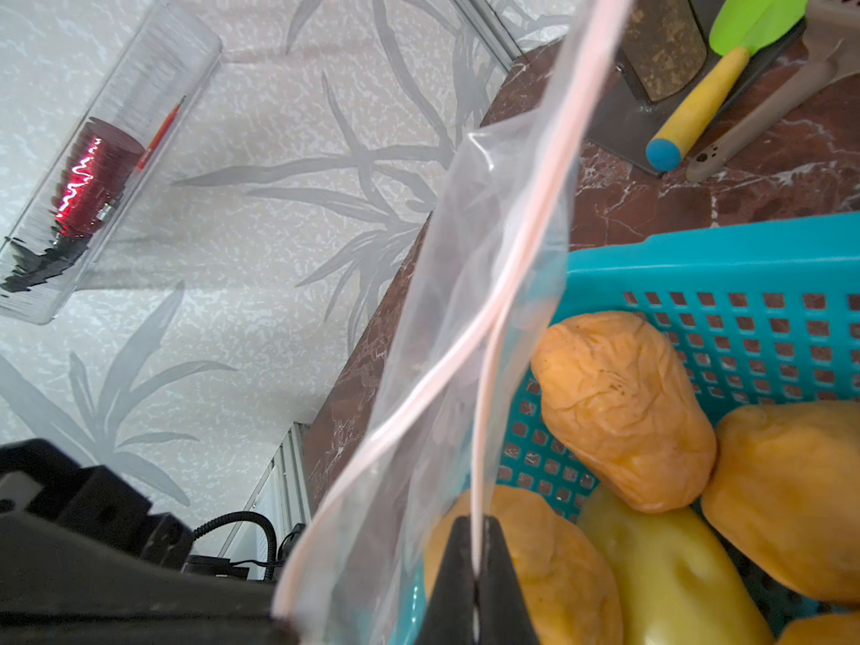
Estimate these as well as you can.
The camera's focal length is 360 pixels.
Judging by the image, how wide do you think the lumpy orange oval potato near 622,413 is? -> About 0.058 m
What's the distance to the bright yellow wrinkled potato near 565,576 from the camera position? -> About 0.124 m
